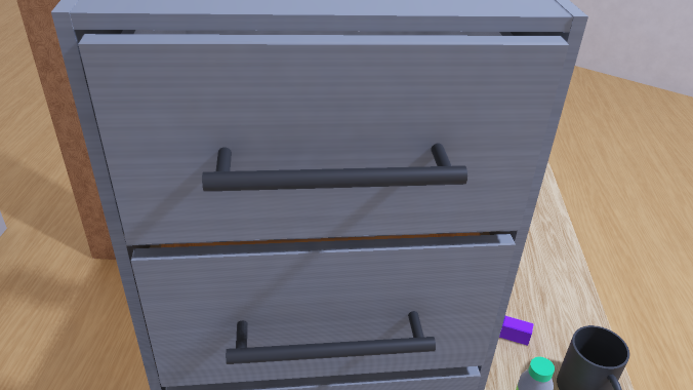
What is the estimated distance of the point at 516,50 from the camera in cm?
34.6

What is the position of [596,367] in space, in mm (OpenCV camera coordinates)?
(332, 230, 793)

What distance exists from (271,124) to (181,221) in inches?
3.58

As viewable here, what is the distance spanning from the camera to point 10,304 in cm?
203.7

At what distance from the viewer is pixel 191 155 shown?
365 millimetres

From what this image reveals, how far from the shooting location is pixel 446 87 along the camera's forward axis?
1.166 ft

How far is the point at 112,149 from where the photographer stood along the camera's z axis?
1.173 feet

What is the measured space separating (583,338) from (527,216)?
513 millimetres

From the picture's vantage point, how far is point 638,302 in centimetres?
213.8

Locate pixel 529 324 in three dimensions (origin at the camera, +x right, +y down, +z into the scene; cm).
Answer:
(28.3, 20.1, 92.7)

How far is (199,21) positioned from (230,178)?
0.279 feet

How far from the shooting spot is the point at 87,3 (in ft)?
1.100

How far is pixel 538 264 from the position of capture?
3.566 ft
